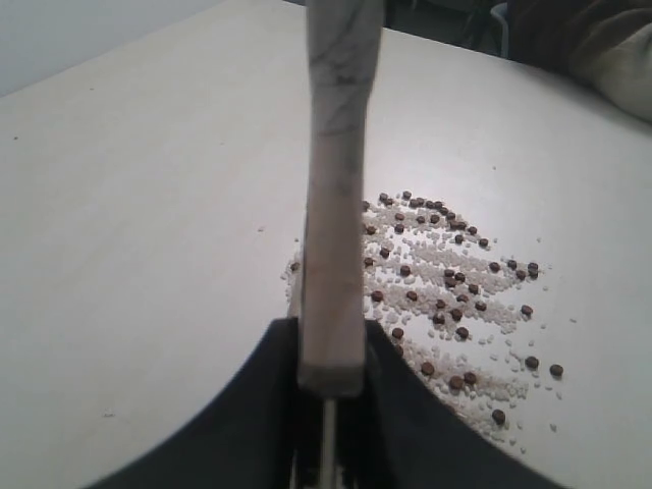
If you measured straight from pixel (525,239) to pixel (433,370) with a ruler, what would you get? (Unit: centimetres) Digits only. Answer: 17.8
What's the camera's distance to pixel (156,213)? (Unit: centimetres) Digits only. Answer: 37.6
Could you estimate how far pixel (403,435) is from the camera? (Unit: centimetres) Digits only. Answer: 7.1
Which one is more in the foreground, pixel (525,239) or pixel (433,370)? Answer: pixel (433,370)
